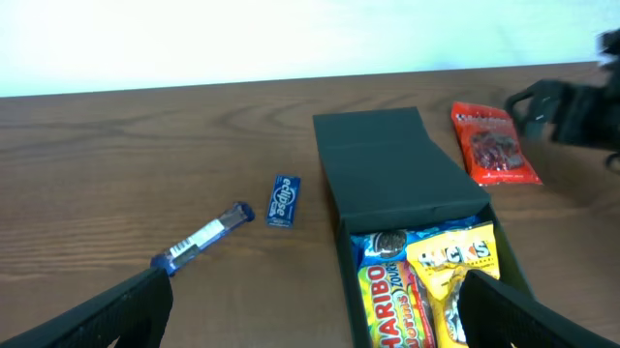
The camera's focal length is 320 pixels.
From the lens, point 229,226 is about 43 cm away.
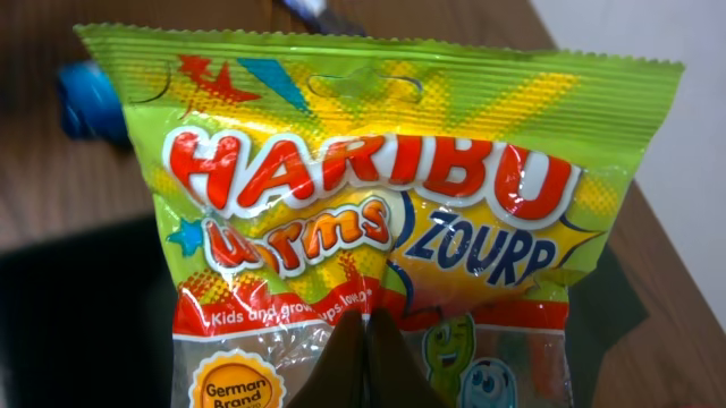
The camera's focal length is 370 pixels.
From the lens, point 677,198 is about 40 cm away.
